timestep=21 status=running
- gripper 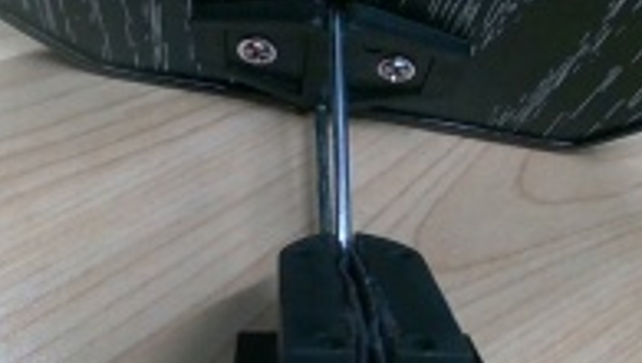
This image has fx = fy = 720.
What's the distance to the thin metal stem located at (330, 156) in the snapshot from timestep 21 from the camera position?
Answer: 0.105 m
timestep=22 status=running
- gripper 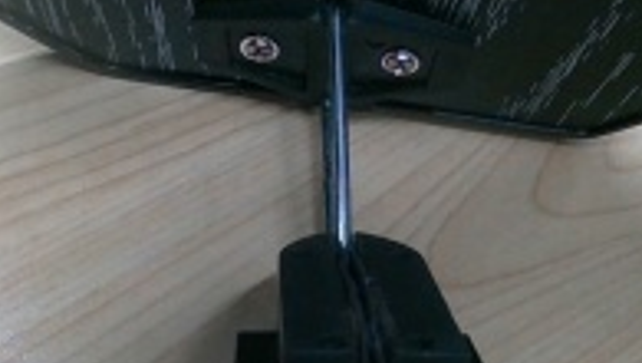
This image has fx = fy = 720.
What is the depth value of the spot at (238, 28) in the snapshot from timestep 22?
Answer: 0.100 m
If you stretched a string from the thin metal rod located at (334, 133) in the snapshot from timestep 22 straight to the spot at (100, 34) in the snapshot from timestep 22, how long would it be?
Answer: 0.042 m
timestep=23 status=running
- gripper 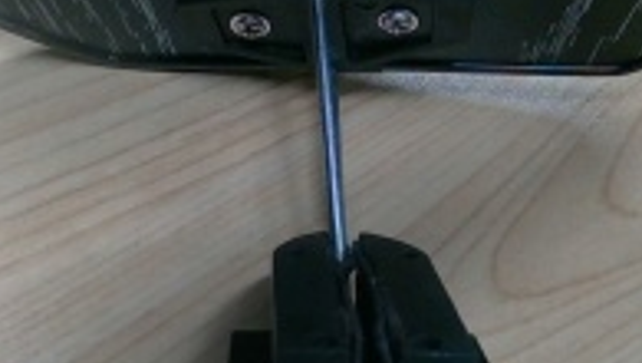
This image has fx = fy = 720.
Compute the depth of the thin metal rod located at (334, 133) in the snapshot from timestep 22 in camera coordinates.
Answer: 0.103 m
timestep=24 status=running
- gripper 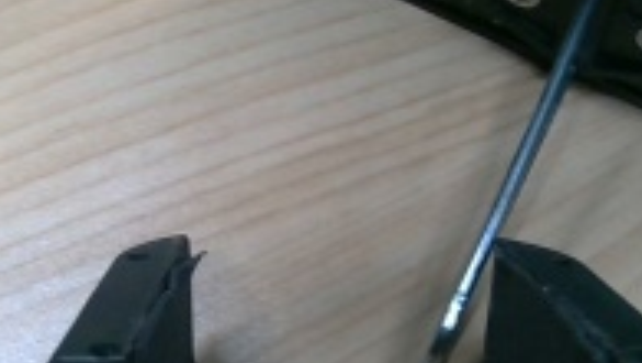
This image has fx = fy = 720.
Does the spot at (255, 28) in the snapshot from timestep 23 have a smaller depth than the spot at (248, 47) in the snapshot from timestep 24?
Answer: yes
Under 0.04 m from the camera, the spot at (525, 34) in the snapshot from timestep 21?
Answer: no
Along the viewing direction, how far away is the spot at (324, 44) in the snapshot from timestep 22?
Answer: 0.101 m
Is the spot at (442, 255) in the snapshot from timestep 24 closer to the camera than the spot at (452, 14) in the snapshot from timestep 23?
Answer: no
